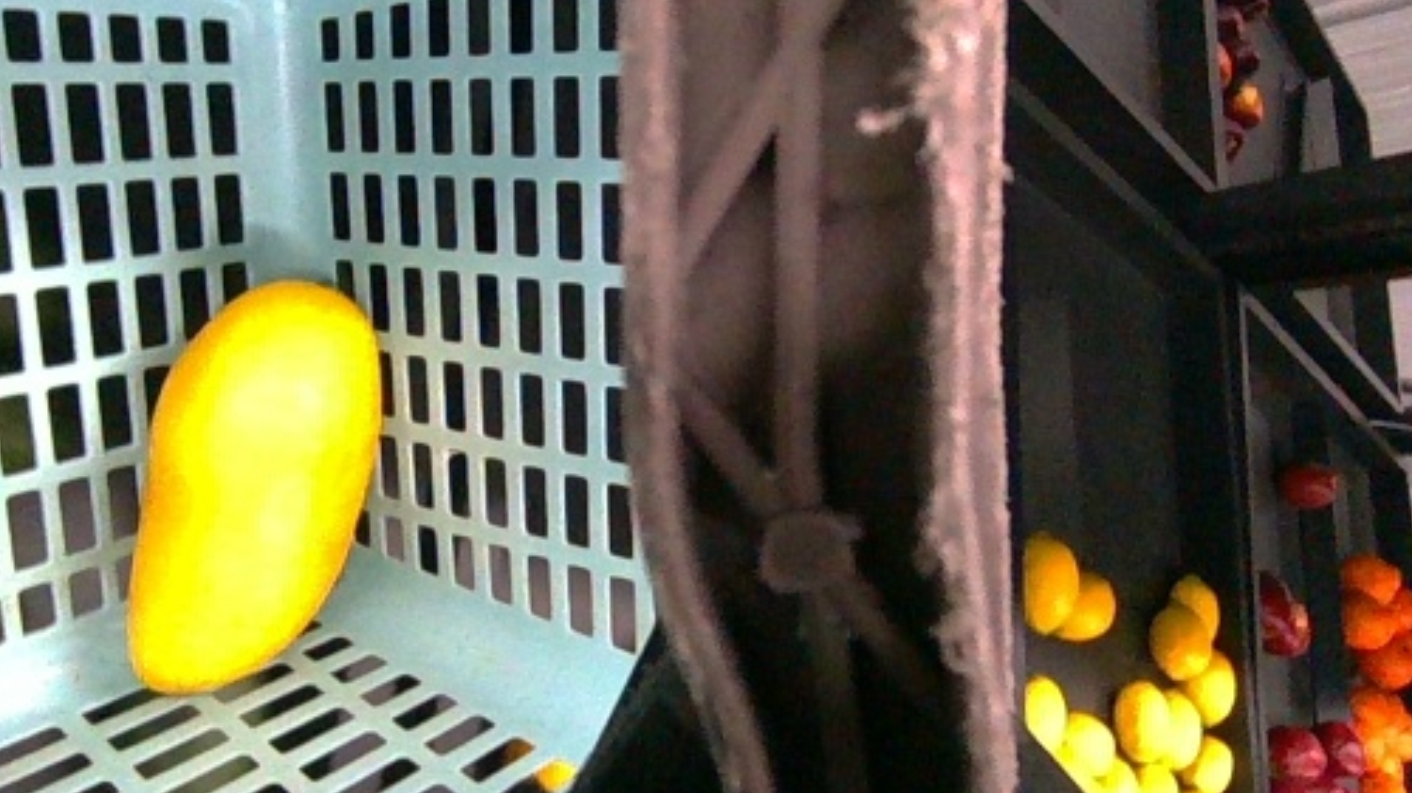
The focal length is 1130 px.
### Turning the image 90 degrees clockwise, in which half would the mango at (249,483) land, bottom or top?
Top

### After spinning the image a half circle, would the mango at (249,483) lie right or left of centre?
Right

### For the shortest reach from an image edge to the basket at (444,173), should the arm enter from the left or right edge?
Left

